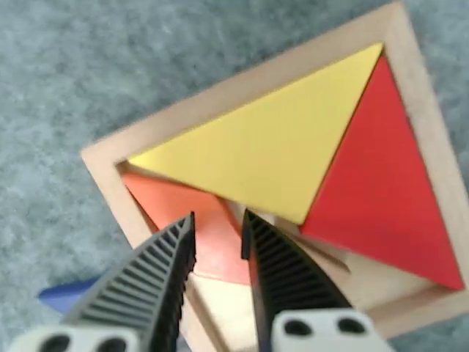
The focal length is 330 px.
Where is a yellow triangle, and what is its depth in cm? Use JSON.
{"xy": [262, 155], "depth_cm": 11.9}
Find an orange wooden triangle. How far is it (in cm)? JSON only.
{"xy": [166, 201], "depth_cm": 12.5}
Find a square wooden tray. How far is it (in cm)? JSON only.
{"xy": [403, 302], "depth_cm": 13.7}
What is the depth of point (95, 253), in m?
0.138
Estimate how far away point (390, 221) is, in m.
0.124
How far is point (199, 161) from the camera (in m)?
0.121
